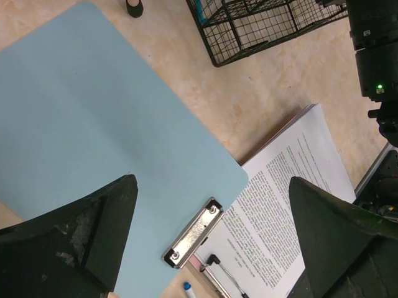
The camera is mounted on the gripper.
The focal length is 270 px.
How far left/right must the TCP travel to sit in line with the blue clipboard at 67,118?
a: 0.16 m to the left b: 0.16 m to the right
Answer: a
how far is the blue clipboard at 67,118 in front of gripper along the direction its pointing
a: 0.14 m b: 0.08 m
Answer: a
